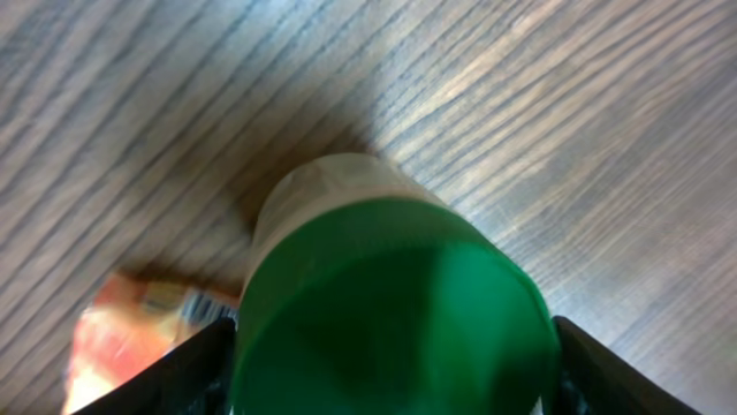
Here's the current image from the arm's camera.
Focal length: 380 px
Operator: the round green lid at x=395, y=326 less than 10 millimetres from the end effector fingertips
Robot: No.
